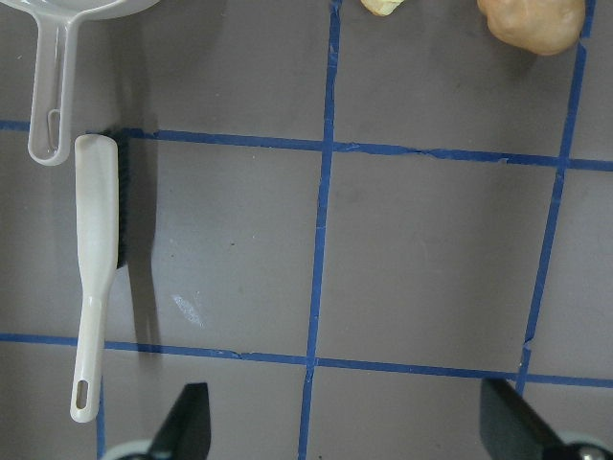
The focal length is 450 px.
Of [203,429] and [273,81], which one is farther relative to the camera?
[273,81]

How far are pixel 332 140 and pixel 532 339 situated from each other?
0.307m

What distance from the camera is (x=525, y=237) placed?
1.518 feet

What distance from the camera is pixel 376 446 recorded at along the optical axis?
52.4cm

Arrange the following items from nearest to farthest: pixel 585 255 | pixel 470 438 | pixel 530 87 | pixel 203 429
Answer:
pixel 203 429
pixel 530 87
pixel 585 255
pixel 470 438

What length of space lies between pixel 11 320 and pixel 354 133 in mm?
441

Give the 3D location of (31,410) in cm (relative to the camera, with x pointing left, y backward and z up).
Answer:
(33.4, -53.3, -21.8)

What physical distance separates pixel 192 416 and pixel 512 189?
41.7 cm

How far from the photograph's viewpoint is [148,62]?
0.440 meters

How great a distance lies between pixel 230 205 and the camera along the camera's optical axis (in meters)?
0.468

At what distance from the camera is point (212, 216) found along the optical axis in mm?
471

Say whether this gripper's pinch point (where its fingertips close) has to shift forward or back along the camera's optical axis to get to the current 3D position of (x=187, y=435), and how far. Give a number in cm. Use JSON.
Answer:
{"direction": "back", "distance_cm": 4.1}

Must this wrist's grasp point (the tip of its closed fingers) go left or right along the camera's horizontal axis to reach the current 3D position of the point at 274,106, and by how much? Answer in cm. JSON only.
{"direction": "left", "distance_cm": 4.6}

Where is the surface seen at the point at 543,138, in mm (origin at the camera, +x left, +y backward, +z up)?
(-233, -440, 91)

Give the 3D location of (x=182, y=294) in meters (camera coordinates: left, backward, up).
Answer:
(0.139, -0.493, -0.072)

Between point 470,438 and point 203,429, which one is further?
point 470,438

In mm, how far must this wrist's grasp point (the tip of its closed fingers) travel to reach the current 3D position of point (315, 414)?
391

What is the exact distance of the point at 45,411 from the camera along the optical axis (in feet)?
1.748

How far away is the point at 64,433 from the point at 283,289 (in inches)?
12.92

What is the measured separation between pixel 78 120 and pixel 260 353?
31.4cm

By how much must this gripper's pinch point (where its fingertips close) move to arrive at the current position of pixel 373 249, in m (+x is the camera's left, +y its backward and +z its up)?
(-0.057, -0.312, 0.037)

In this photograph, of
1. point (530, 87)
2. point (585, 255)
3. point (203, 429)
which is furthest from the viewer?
point (585, 255)

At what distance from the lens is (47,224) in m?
0.482

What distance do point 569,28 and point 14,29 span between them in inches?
20.51

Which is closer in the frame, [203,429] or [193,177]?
[203,429]

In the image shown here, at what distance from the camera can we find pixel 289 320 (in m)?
0.494

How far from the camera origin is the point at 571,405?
0.503m
